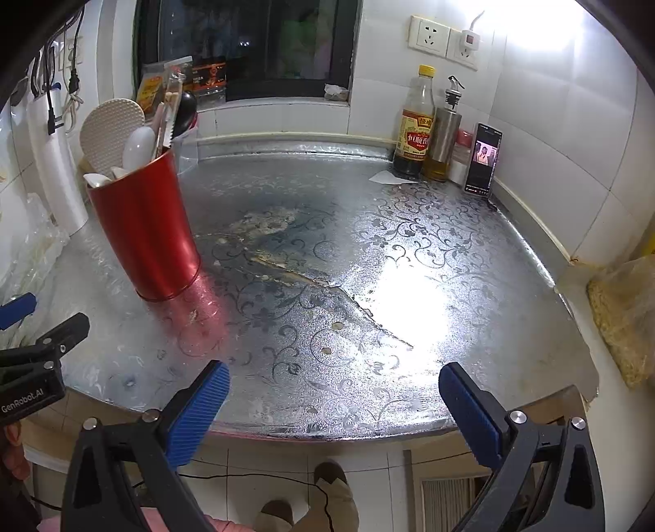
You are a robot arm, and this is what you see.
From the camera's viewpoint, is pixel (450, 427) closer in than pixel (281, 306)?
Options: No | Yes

Yes

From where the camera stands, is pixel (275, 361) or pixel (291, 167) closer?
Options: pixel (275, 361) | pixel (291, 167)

pixel (275, 361)

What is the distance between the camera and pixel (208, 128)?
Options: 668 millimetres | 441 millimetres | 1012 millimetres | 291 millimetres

441 millimetres

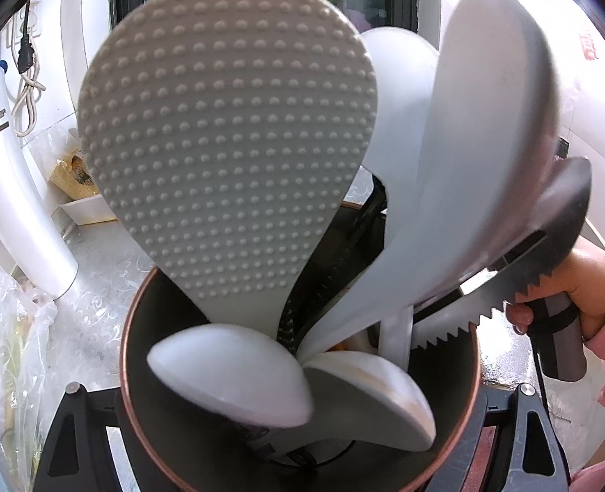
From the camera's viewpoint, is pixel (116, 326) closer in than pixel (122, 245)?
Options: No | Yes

Yes

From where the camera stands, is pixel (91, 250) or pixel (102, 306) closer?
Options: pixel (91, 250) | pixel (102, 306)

pixel (102, 306)

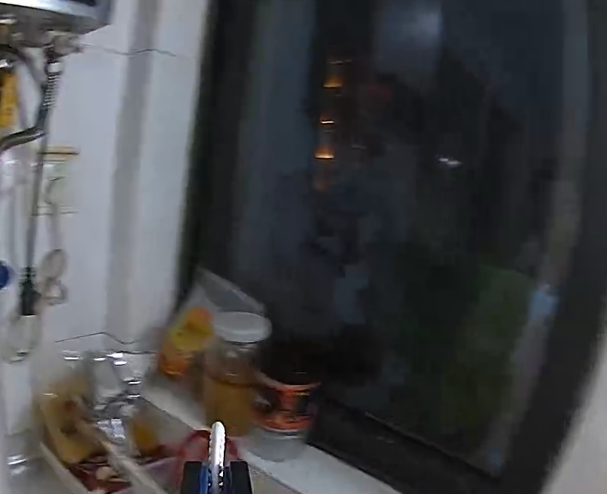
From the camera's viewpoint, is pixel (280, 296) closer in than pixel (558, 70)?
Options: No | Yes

No

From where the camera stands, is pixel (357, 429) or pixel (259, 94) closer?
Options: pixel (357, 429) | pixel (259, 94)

pixel (357, 429)

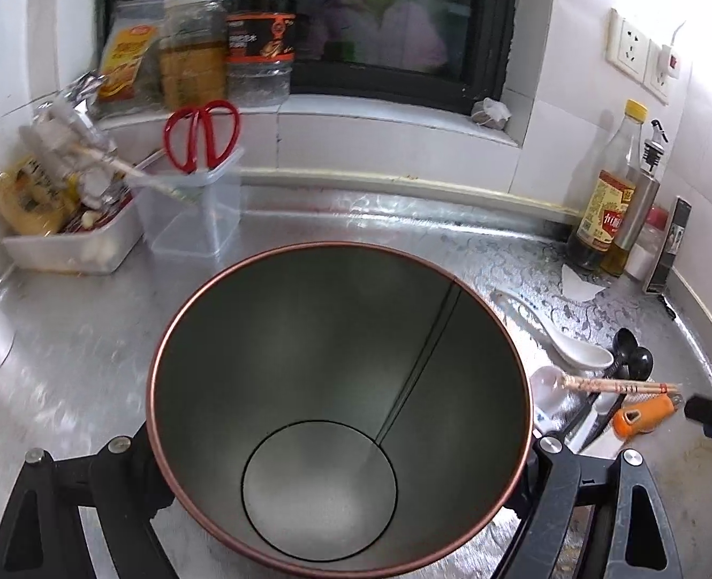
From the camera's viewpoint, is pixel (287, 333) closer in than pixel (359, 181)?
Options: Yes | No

Yes

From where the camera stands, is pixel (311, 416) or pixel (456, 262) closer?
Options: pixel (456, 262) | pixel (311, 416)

pixel (311, 416)

